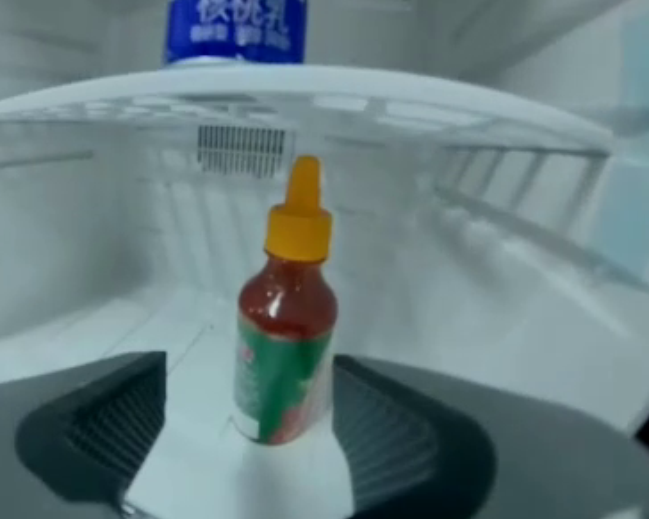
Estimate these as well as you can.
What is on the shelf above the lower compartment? A blue can with white writing is on the upper shelf.
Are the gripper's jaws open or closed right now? They are open.
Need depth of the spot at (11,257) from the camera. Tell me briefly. 0.141 m from the camera.
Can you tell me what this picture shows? An open gripper is reaching toward a red sauce bottle with a yellow-orange cap and a green label inside a white, fridge-like compartment, with a blue can on the shelf above.
